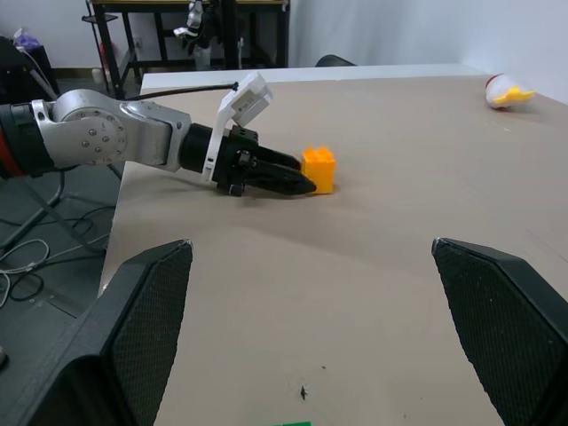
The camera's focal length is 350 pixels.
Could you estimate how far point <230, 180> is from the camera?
0.343 metres
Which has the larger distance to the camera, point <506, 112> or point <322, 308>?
point <506, 112>
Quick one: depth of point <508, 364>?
0.070 metres
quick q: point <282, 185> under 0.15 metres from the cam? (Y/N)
N
